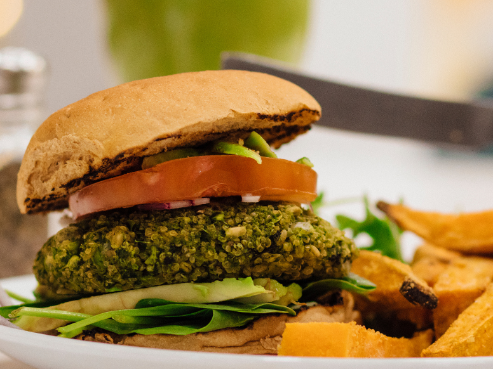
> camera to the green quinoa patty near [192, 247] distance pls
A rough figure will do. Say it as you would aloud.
Thirty-one centimetres.
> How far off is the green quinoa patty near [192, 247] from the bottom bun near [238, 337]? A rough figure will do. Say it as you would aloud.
Three centimetres.
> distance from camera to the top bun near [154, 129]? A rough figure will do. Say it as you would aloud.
Thirty-one centimetres.
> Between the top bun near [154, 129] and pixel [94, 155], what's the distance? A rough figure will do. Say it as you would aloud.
Two centimetres.
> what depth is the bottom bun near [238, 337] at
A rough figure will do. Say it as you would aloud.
Thirty-two centimetres.
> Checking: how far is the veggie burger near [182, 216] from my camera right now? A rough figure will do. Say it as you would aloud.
Thirty-two centimetres.
